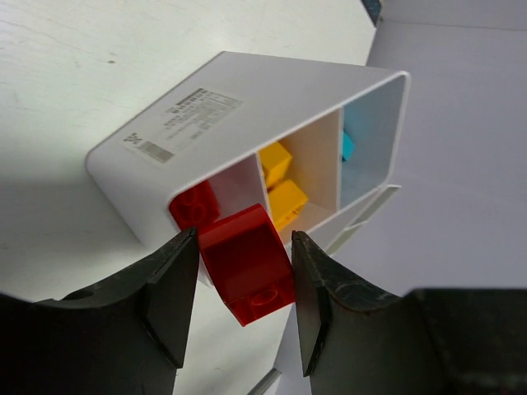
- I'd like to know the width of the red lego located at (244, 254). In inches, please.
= 1.3
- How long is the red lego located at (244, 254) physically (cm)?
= 4.7
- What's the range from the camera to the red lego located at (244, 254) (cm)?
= 13.4
